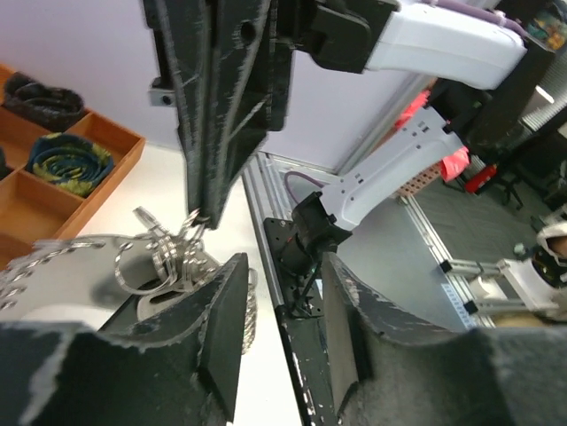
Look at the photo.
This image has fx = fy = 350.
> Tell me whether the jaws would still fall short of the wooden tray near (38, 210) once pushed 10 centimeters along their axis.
Yes.
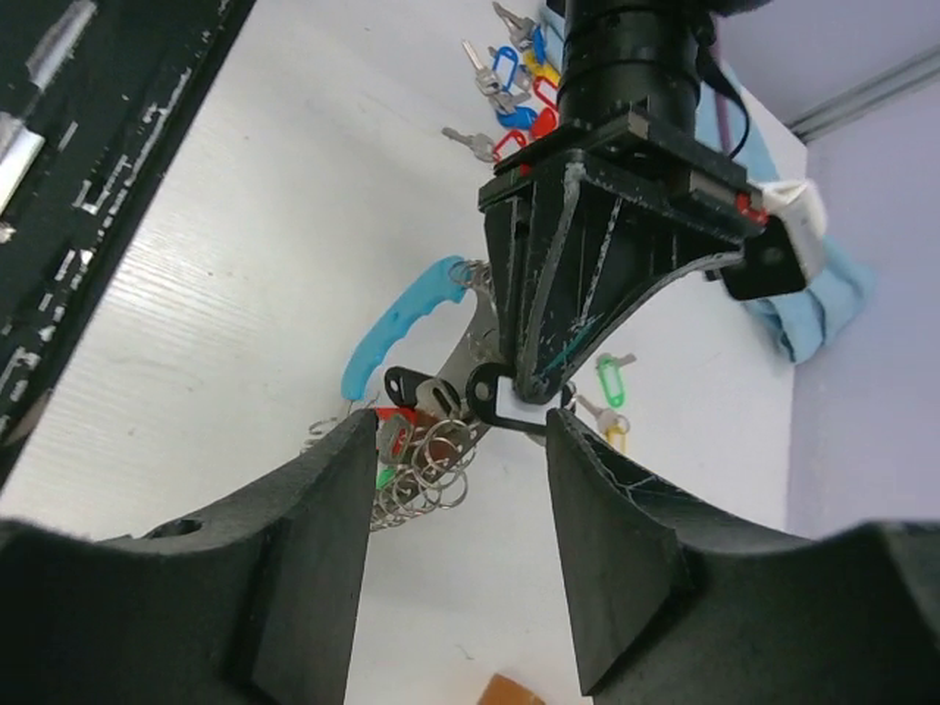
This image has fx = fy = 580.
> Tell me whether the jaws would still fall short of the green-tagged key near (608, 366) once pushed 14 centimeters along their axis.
Yes.
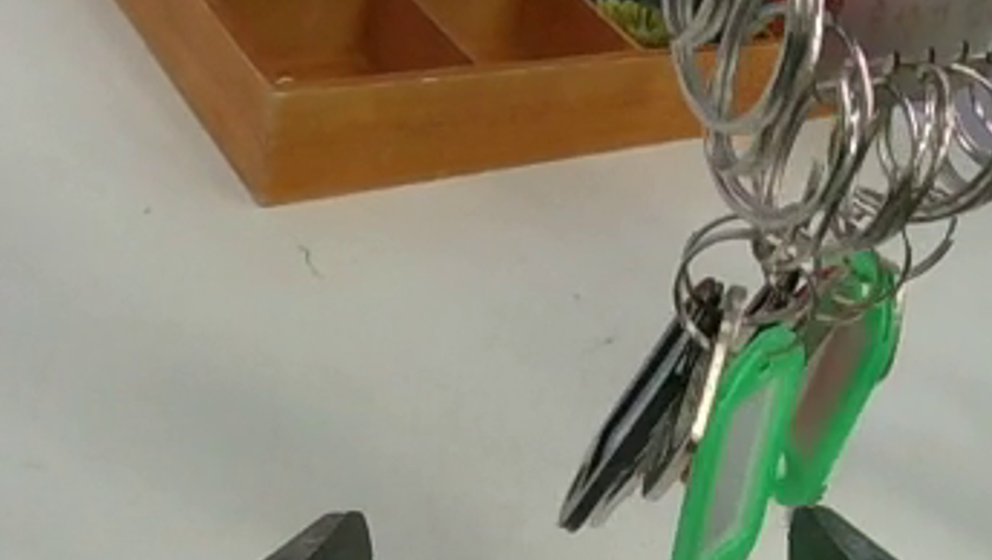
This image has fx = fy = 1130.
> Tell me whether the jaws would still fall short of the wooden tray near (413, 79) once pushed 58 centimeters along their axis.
No.
